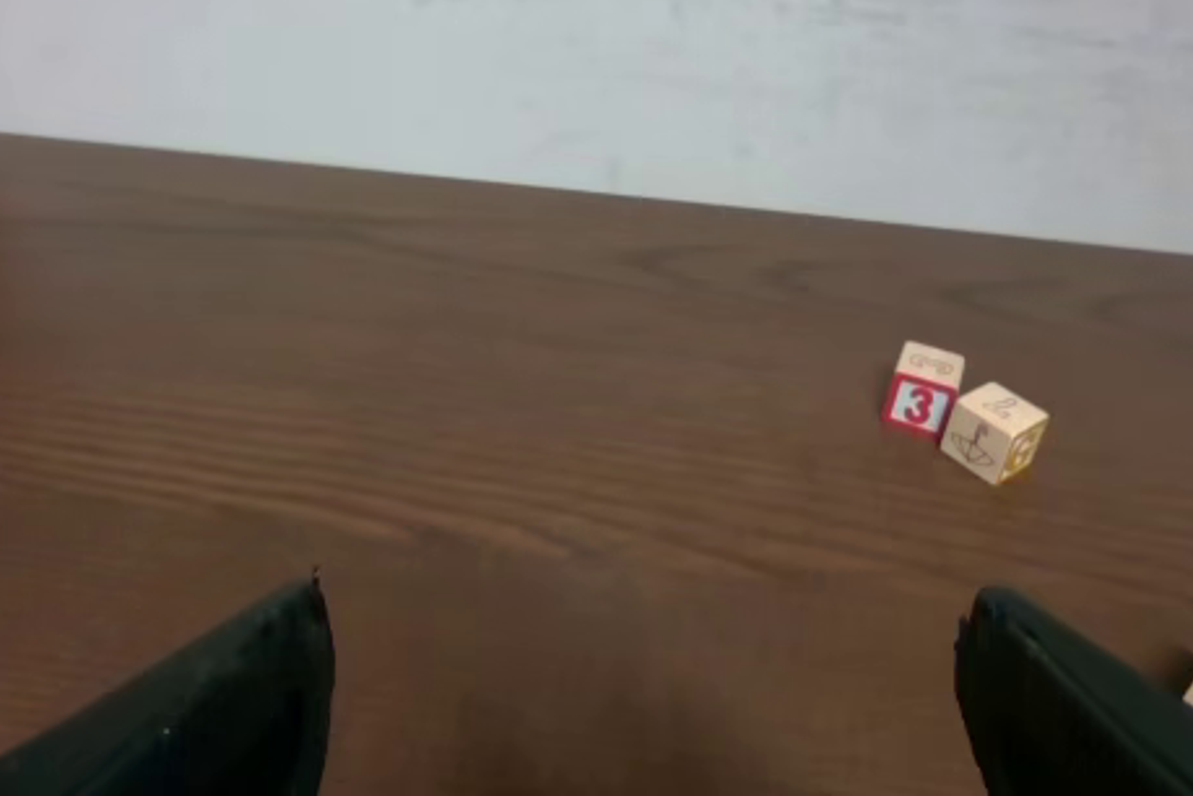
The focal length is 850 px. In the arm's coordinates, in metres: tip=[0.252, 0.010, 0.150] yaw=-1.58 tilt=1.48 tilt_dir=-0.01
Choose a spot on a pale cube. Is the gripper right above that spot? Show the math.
Pale cube: pixel (999, 433)
Spot straight below the gripper: below the image
Offset right in the image ~ 0.164 m
Offset up in the image ~ 0.224 m
Image right, in the arm's axes = (cos(yaw), sin(yaw)) = (cos(-1.58), sin(-1.58)) = (-0.009, -1.000)
Image up, in the arm's axes = (-sin(yaw), cos(yaw)) = (1.000, -0.009)
Move = offset right * image right + offset up * image up = 0.164 * (-0.009, -1.000) + 0.224 * (1.000, -0.009) = (0.223, -0.166) m
Target = tip + move = (0.252, 0.010) + (0.223, -0.166) = (0.475, -0.156) m
Length of the move = sqrt(0.223**2 + (-0.166)**2) = 0.278 m
Lined up (within 0.02 m)? 0.278 >= 0.02, so no
